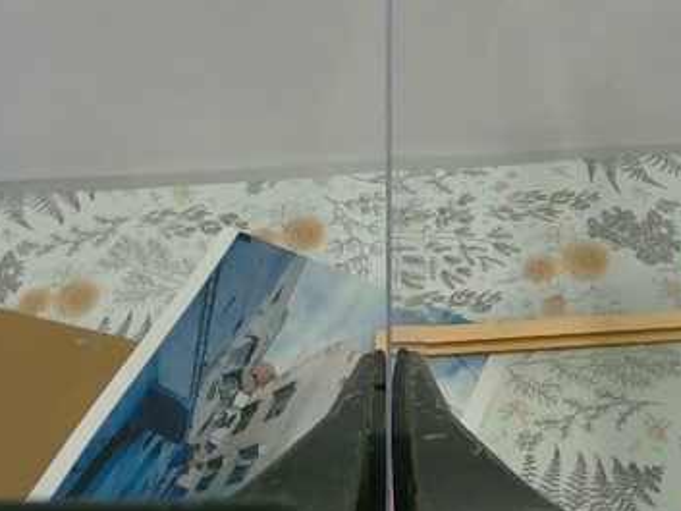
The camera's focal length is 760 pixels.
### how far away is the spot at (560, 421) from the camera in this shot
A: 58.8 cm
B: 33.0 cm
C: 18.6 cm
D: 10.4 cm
A: 58.8 cm

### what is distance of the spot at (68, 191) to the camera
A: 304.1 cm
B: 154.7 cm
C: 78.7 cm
C: 78.7 cm

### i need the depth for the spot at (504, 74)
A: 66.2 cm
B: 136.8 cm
A: 66.2 cm

